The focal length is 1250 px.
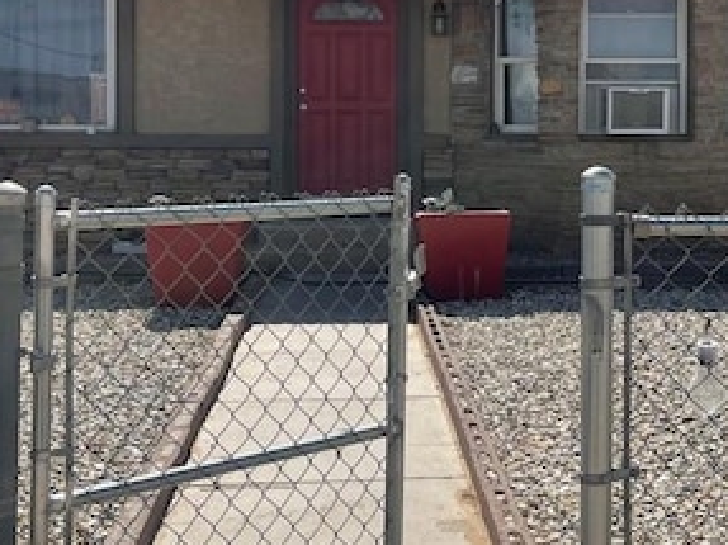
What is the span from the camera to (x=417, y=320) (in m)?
9.63

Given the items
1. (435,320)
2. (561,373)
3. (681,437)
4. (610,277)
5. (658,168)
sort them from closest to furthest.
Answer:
(610,277)
(681,437)
(561,373)
(435,320)
(658,168)

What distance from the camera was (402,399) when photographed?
386cm

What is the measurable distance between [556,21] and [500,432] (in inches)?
260

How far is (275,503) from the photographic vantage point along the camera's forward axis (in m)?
5.51

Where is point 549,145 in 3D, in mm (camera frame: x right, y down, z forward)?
(1820, -1244, 12127)

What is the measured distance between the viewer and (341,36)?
40.9 feet

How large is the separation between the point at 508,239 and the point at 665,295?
1637mm

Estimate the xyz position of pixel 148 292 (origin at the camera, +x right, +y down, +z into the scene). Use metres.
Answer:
(-1.77, 0.15, 10.56)

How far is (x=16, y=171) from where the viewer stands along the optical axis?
12556 mm

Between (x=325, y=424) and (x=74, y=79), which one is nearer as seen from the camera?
(x=325, y=424)

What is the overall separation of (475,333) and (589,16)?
4780 mm

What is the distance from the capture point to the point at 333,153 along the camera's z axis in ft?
41.4

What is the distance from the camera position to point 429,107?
40.6 ft

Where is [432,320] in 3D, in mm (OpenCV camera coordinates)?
(507, 348, 9217)

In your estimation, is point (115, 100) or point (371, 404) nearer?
point (371, 404)

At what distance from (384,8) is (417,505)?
7870 mm

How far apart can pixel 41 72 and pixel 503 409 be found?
25.0ft

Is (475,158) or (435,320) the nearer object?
(435,320)

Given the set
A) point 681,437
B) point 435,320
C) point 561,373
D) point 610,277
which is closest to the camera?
point 610,277

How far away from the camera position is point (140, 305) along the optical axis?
9.97 meters

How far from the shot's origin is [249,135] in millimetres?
12447

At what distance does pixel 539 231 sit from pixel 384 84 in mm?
2155
